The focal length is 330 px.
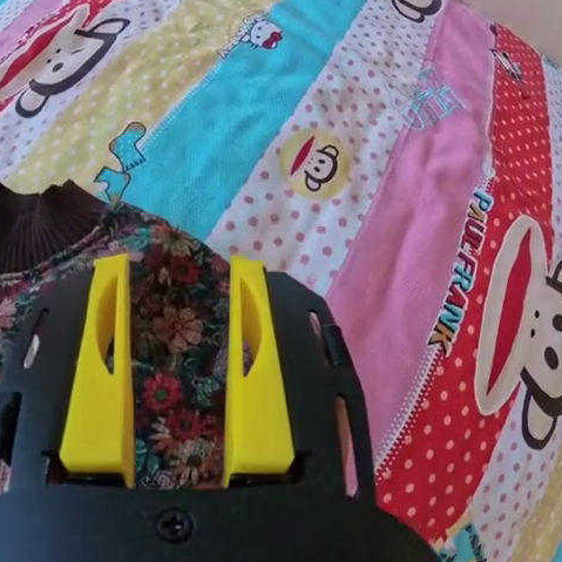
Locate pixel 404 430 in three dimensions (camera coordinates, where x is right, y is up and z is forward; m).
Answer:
(0.096, -0.106, 0.228)

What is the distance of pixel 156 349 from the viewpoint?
19.5 cm

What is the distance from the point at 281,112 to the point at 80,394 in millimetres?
288

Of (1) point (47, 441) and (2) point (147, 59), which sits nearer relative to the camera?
(1) point (47, 441)

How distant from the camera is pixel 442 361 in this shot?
0.812 feet

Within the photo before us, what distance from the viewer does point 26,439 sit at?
0.049m

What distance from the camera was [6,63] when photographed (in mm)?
257

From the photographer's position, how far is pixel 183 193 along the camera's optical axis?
248 mm

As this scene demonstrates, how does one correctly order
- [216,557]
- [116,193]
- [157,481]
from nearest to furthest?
[216,557] → [157,481] → [116,193]

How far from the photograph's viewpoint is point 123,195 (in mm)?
239

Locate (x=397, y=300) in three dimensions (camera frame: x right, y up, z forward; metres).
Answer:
(0.091, -0.015, 0.254)

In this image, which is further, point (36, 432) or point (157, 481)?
point (157, 481)

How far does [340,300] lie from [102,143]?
245 mm

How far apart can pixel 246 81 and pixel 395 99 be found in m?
0.156

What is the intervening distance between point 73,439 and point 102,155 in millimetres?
266

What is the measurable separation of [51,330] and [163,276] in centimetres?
13.4

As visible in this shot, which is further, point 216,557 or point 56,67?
point 56,67

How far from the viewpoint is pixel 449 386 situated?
0.242 m

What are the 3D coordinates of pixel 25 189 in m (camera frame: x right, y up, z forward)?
(-0.227, 0.086, 0.226)

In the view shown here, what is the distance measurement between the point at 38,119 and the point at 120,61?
0.362 ft

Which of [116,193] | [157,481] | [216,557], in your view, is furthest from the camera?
[116,193]

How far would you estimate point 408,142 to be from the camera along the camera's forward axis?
0.976ft

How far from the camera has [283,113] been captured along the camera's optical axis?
0.921 feet
